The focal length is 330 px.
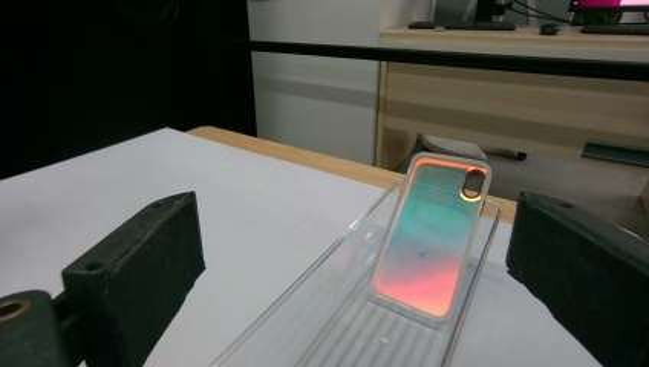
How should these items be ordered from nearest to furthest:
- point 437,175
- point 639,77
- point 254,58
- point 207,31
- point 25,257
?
1. point 437,175
2. point 25,257
3. point 639,77
4. point 207,31
5. point 254,58

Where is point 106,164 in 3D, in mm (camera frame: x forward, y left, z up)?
(552, 363, 31)

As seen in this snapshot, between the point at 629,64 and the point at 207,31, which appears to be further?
the point at 207,31

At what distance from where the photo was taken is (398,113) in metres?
1.50

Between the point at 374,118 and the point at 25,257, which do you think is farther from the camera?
the point at 374,118

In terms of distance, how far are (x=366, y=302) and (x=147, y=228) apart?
0.25 meters

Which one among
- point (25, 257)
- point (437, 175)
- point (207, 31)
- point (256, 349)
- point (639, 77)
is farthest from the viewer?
point (207, 31)

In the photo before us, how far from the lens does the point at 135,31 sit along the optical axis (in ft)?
4.21

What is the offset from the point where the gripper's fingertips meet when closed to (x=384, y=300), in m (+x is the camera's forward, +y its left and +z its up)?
(0.176, -0.044, -0.096)

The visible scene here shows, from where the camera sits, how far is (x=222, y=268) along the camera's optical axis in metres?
0.33

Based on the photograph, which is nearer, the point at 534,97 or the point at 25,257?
the point at 25,257

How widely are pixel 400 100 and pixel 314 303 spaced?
131.3cm

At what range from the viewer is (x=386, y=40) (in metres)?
1.36

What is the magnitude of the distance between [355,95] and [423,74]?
1.049ft

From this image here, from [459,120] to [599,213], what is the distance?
76.6cm

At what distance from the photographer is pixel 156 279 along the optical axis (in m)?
0.07

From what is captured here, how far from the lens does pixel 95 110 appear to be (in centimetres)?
123.0

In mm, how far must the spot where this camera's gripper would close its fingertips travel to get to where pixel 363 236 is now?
269

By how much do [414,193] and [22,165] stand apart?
4.349 ft

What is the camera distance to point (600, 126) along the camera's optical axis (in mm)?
1112

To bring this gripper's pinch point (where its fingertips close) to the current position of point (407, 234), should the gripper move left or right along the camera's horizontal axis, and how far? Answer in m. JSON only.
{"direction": "right", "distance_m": 0.068}

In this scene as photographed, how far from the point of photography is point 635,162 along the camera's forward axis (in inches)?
43.37

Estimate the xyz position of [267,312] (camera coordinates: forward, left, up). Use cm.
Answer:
(28.1, 4.8, -11.0)

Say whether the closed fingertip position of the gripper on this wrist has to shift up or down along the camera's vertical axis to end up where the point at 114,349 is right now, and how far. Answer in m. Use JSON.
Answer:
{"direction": "down", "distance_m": 0.023}

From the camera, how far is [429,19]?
1.82 meters

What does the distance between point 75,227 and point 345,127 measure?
1.36m

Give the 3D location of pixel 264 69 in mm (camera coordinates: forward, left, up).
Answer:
(1759, 316, 602)
